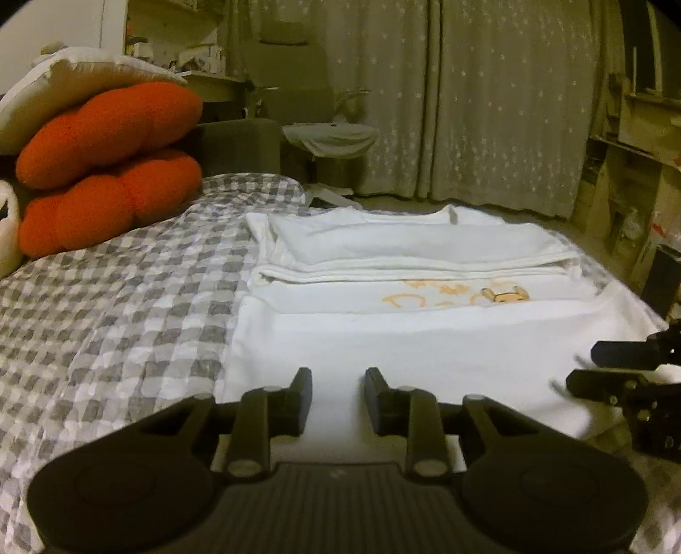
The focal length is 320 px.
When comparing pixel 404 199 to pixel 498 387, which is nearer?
pixel 498 387

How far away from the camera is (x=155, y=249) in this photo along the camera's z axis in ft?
1.006

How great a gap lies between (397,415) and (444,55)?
6.255 ft

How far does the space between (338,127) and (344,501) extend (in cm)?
141.6

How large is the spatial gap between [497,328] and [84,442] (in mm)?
274

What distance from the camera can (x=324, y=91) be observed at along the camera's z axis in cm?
138.8

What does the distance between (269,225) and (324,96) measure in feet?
4.858

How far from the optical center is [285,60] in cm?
126.5

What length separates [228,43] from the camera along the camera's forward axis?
133.4 centimetres

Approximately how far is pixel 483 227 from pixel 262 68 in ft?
4.747

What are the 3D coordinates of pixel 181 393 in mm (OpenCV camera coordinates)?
(-85, 50, 155)

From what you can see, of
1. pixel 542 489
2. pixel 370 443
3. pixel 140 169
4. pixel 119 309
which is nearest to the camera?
pixel 542 489

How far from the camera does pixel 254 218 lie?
313mm

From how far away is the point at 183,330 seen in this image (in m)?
0.198

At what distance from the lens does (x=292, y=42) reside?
125.9cm

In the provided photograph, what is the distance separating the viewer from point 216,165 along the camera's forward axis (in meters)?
0.580

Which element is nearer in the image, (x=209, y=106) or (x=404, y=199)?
(x=209, y=106)

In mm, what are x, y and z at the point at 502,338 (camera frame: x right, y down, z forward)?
(116, 26, 202)

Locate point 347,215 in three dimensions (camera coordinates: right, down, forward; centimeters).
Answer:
(1.3, -9.9, 36.1)

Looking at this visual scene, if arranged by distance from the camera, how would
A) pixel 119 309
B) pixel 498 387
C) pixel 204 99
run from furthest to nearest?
pixel 204 99, pixel 119 309, pixel 498 387

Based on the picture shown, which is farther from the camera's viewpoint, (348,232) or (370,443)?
(348,232)

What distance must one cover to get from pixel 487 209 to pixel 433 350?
1.945 meters

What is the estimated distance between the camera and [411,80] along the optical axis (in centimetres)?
142.2
